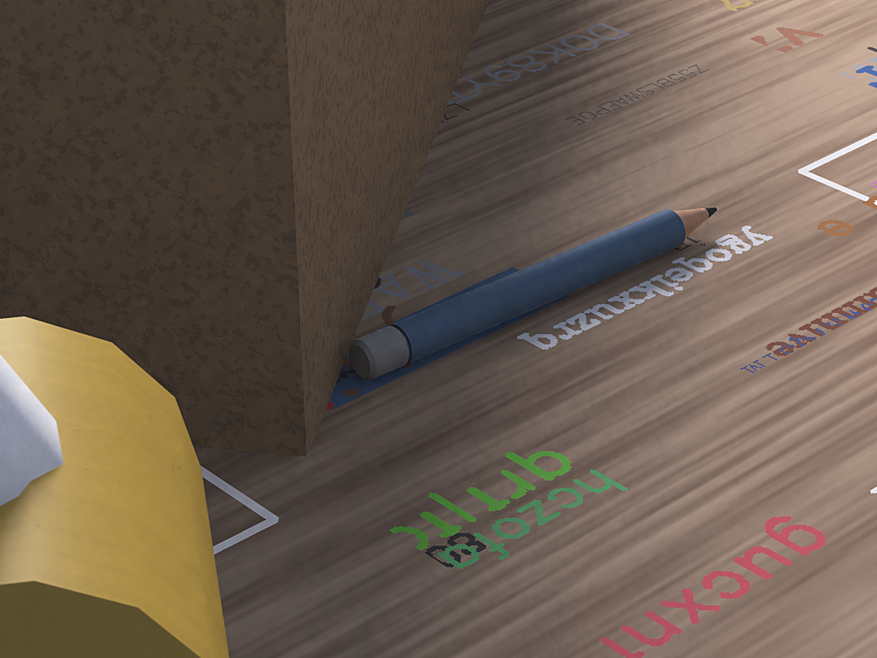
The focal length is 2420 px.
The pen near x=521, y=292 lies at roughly 582 mm from the camera.
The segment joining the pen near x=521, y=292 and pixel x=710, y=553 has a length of 103 mm.
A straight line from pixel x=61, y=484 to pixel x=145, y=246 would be 233 mm long.
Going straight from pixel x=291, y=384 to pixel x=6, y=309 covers 64 mm.
